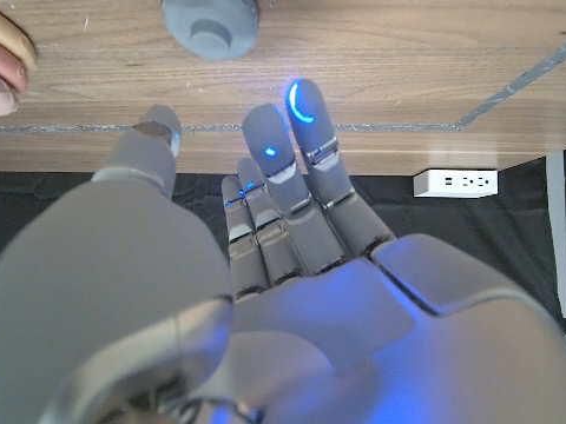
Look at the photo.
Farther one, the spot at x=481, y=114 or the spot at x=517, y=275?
the spot at x=517, y=275

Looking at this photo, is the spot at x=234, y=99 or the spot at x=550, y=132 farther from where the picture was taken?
the spot at x=550, y=132

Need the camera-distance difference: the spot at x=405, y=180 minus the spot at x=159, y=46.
approx. 40.5 cm

